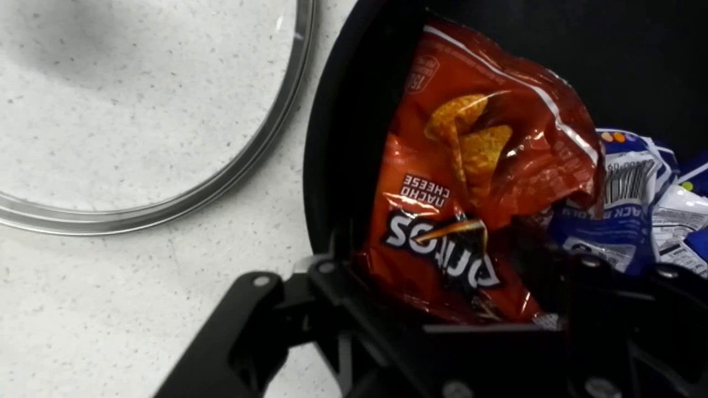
- which of the spot at (204, 271) and the spot at (321, 281) does the camera see from farther away
- The spot at (204, 271).
- In three-dimensional space, how far apart are the spot at (204, 271) and the spot at (192, 215)? Measure in centimetres.
- About 4.0 centimetres.
- Distance between the spot at (505, 314) and the spot at (321, 281) please
Measure in centimetres.
- About 11.9 centimetres.
- How far back from the lens is the spot at (489, 169)? Measure in centimetres.
- About 17.8 centimetres.
